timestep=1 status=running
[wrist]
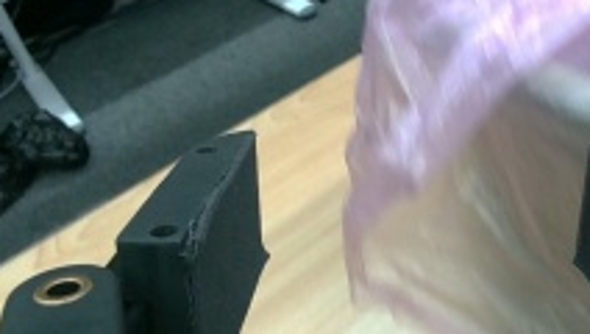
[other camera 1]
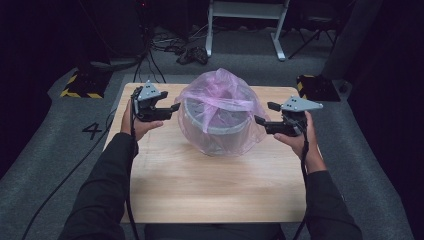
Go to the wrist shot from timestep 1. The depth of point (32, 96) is 176 centimeters.
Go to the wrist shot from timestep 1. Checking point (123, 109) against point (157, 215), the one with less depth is point (157, 215).
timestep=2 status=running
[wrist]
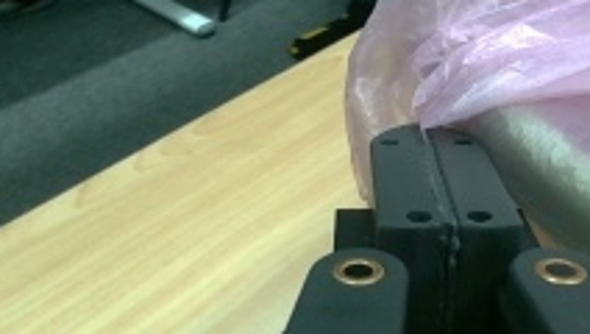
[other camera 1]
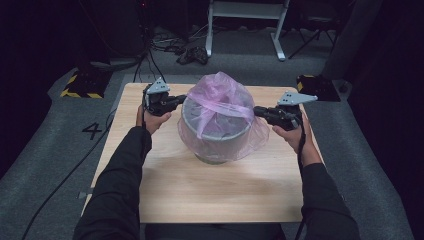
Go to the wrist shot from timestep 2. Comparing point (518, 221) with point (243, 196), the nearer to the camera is point (518, 221).
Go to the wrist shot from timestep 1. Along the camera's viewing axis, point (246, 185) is 10 centimeters out.
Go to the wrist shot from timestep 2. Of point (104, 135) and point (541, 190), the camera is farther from point (104, 135).
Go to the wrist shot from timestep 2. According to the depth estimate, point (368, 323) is 6 centimeters from the camera.
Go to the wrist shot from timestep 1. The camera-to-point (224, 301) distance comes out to 9 centimeters.
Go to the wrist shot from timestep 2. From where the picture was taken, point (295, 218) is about 35 centimeters away.
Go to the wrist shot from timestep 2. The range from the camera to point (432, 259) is 8 centimeters.
